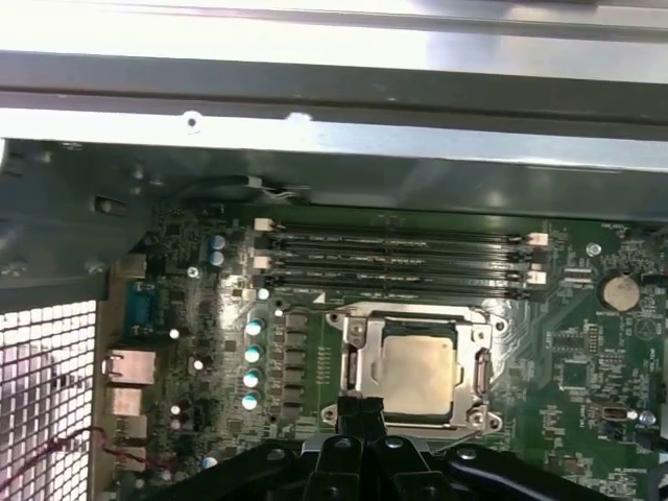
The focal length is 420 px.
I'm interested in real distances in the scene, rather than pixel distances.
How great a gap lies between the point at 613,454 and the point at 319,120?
26.2 cm

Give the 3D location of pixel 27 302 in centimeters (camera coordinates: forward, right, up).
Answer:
(15.4, -11.4, -1.8)

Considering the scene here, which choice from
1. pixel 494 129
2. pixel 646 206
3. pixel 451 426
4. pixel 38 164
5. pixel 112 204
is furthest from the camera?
pixel 451 426

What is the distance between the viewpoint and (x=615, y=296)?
229mm

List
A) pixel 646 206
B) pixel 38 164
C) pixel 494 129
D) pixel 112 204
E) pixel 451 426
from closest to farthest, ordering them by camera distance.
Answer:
pixel 494 129, pixel 38 164, pixel 112 204, pixel 646 206, pixel 451 426

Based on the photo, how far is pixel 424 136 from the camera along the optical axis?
0.088m

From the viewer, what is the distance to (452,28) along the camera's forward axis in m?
0.265

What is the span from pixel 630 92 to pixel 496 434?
0.204 meters

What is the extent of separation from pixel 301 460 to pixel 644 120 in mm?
114

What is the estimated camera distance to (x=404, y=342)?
0.747 ft

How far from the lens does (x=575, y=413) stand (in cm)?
23.5

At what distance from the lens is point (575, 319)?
0.235m

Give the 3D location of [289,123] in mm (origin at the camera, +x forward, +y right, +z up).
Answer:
(88, -9, 28)

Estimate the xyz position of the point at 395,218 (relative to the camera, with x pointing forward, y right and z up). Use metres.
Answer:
(0.235, 0.036, 0.021)

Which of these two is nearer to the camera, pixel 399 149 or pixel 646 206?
pixel 399 149

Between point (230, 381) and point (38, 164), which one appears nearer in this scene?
point (38, 164)

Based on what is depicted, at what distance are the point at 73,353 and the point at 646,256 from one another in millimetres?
304

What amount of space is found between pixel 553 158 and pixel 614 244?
7.38 inches

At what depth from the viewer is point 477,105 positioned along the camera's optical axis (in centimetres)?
8.7

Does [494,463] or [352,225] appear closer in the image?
[494,463]

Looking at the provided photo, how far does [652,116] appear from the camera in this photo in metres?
0.087

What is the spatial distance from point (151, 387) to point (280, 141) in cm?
18.4

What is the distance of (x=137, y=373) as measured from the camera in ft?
0.681
